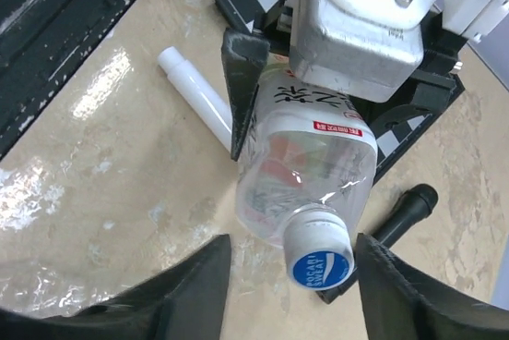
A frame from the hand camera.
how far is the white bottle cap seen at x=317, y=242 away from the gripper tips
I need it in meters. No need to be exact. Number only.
0.01

